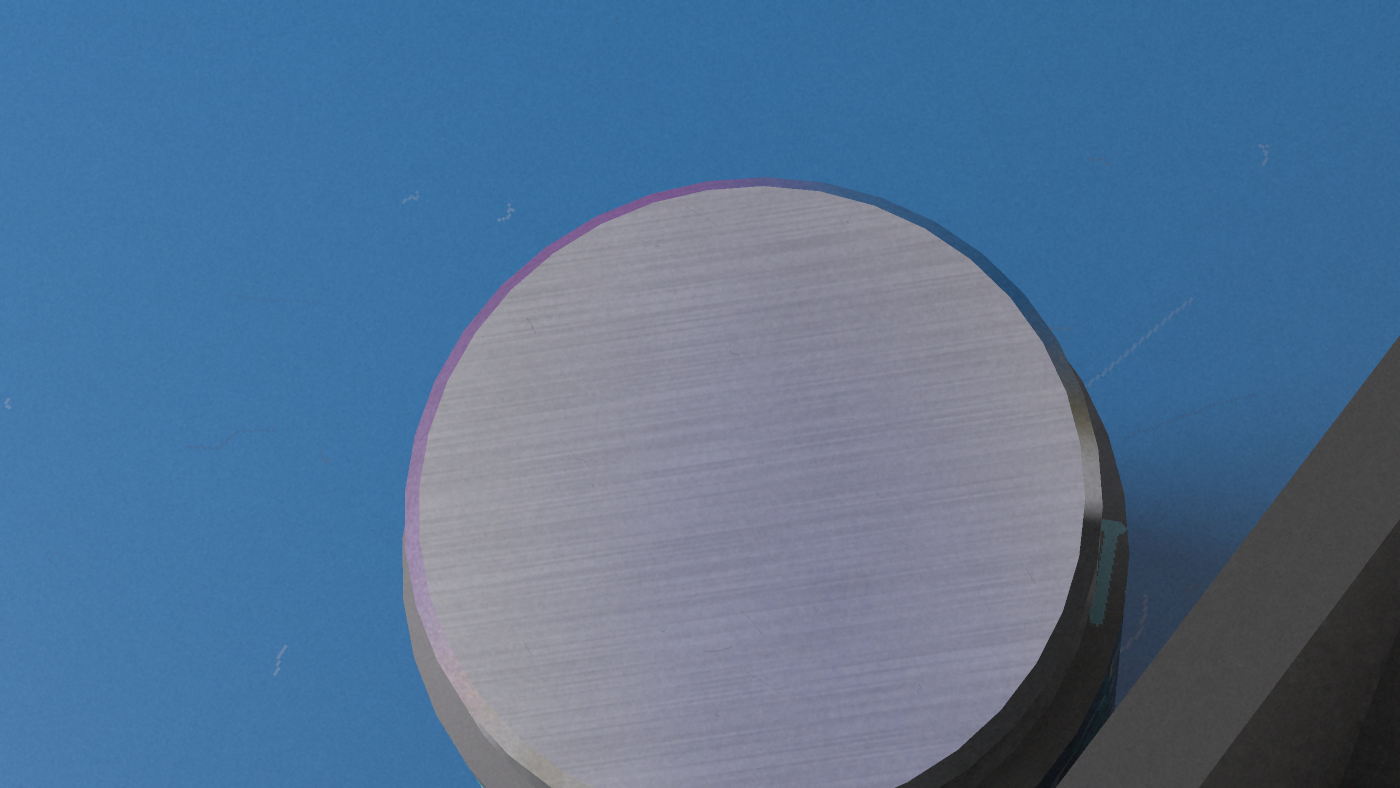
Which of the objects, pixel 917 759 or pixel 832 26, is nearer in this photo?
pixel 917 759

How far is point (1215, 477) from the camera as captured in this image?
0.50m

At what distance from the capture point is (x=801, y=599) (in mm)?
375

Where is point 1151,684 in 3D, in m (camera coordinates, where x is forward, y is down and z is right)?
(0.321, 0.028, 0.043)

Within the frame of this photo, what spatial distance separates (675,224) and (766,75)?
146mm

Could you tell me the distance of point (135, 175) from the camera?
0.54 meters

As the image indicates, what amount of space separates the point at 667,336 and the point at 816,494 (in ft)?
0.09

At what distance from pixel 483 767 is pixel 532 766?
0.02 metres

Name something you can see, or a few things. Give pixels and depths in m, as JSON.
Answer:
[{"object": "jar", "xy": [764, 510], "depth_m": 0.379}]

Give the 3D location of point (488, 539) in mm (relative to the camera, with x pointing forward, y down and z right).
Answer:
(380, 16, -24)

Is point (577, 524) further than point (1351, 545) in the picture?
Yes

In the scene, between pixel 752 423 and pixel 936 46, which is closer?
pixel 752 423

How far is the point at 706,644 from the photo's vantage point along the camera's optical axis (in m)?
0.37

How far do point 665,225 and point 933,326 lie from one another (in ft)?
0.11

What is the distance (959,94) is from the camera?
529mm

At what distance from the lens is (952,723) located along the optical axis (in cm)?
36.8

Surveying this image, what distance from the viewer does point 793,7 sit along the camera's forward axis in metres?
0.54

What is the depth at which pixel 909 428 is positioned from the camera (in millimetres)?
380
